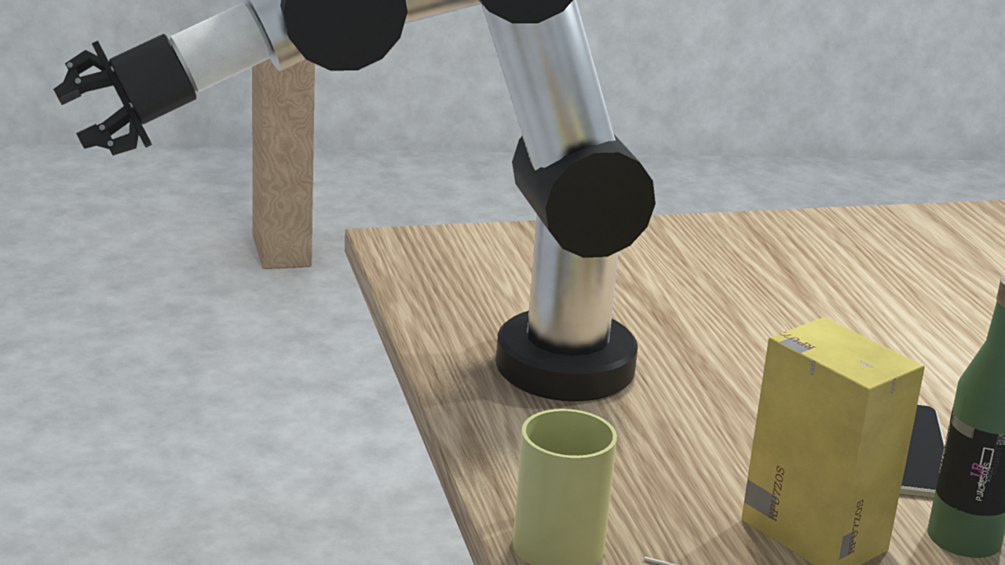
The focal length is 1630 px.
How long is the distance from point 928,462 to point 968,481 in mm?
141

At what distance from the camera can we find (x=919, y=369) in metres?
1.23

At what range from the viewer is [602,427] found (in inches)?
49.70

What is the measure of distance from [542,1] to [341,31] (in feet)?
0.55

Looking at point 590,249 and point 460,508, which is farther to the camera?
point 590,249

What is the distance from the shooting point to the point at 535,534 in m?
1.25

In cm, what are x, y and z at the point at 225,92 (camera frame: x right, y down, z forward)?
(-65.8, -45.1, 386.8)

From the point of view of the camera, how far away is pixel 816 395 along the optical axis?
4.066ft

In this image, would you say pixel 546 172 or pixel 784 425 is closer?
pixel 784 425

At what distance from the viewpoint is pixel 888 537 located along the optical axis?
4.266 ft

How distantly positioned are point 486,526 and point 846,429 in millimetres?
295

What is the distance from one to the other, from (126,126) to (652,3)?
1290 mm

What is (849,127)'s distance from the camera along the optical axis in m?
4.10

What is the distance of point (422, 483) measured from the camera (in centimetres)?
262.6

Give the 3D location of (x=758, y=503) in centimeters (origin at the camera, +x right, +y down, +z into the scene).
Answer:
(20.7, 17.9, 131.6)

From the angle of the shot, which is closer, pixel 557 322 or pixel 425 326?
pixel 557 322

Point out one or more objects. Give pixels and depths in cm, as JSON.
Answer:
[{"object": "mug", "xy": [564, 488], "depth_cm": 122.1}]

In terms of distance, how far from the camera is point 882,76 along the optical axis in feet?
13.30
